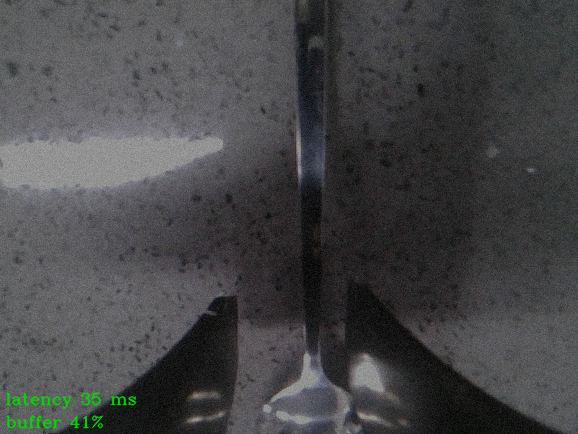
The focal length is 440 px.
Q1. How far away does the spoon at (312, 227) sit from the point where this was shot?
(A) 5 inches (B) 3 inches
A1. A

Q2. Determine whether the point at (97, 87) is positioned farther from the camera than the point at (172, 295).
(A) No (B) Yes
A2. A

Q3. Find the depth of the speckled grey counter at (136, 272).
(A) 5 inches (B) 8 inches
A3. A

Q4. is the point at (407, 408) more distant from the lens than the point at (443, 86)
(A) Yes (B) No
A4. B

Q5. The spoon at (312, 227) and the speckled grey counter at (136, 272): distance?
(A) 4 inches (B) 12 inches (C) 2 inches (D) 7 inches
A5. C

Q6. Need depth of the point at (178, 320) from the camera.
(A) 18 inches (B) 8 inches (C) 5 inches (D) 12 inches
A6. C

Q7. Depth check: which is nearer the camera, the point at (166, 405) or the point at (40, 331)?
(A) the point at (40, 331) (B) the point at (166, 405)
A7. B

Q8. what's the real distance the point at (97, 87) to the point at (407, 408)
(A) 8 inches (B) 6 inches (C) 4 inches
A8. C

